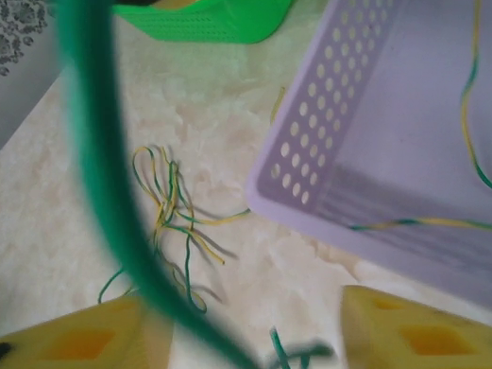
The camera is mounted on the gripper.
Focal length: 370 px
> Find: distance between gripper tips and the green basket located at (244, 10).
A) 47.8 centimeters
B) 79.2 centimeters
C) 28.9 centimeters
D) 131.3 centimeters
C) 28.9 centimeters
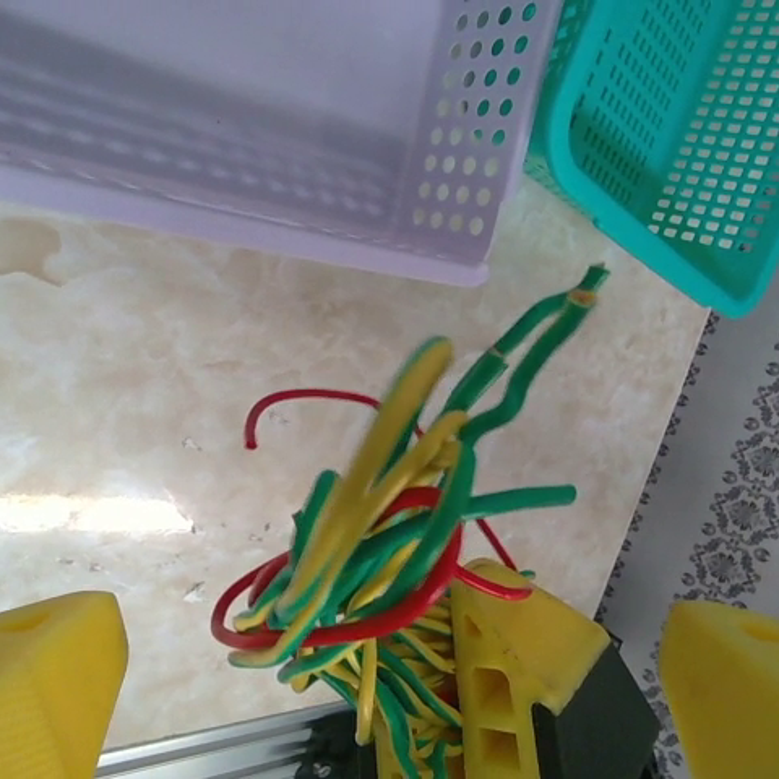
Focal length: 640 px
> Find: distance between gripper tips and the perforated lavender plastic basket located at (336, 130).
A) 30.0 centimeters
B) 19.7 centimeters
A) 30.0 centimeters
